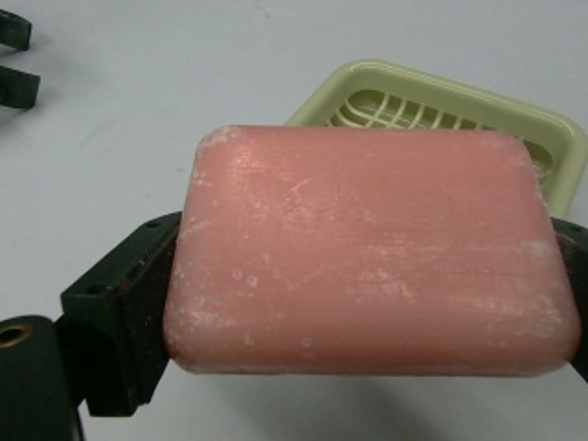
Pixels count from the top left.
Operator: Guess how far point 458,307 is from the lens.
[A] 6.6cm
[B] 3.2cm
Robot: [A]
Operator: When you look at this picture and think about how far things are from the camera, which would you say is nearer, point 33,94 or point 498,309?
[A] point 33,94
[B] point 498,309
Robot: [B]
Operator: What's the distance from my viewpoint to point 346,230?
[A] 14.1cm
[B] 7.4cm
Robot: [B]
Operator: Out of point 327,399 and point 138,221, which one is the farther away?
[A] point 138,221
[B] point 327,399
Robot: [A]
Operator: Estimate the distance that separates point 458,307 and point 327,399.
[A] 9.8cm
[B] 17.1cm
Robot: [A]
